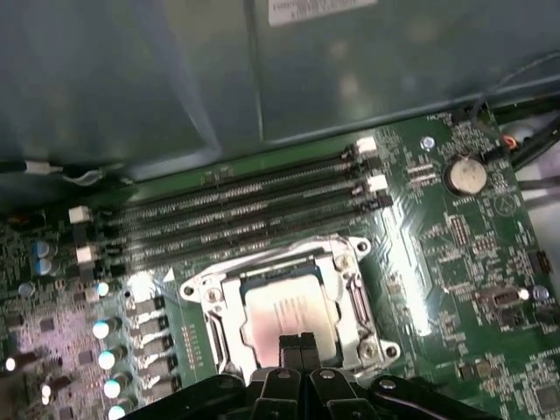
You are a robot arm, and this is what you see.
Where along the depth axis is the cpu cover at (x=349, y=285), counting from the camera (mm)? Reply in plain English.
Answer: The camera is 177 mm from the cpu cover at (x=349, y=285).
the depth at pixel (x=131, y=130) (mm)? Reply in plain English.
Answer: About 137 mm.
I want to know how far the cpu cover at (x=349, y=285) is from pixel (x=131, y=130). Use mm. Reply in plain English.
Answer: My estimate is 124 mm.
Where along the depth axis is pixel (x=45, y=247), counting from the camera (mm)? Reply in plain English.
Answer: Depth: 175 mm.
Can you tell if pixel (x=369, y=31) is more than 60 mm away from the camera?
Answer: yes
